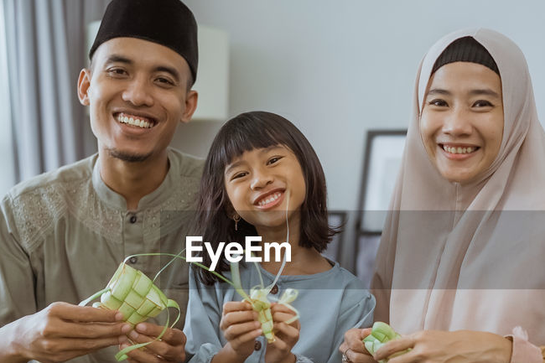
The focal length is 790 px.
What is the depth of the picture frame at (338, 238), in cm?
328.5
